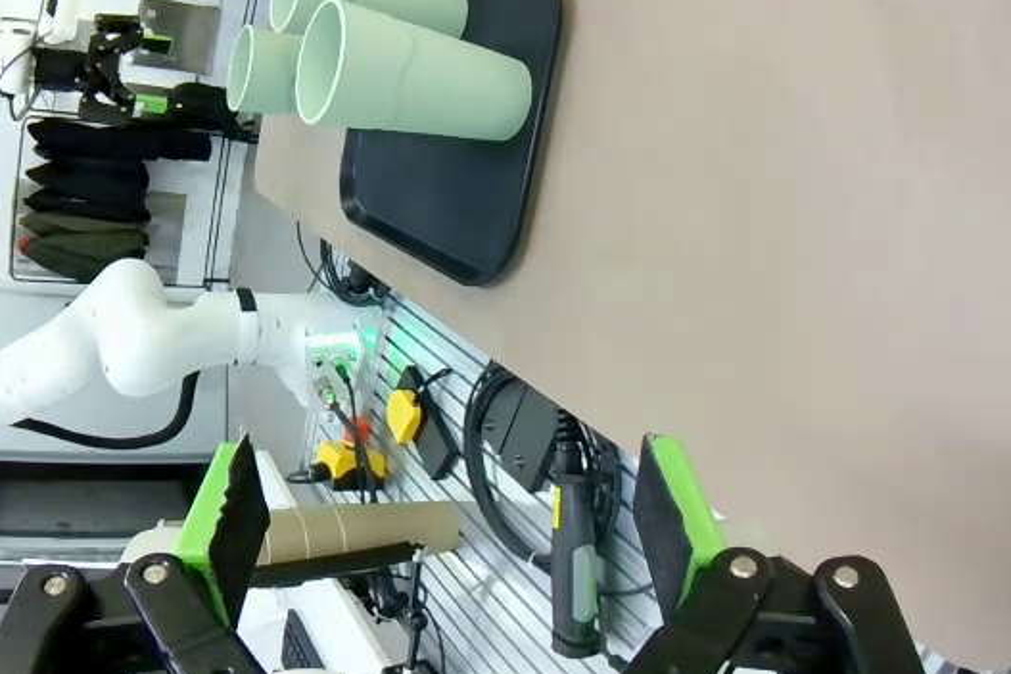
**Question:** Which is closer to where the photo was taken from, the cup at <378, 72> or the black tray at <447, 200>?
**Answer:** cup

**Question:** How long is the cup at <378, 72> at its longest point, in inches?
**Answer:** 6.8

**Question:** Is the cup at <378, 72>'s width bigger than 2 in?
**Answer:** yes

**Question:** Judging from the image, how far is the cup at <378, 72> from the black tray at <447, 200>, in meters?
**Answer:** 0.190

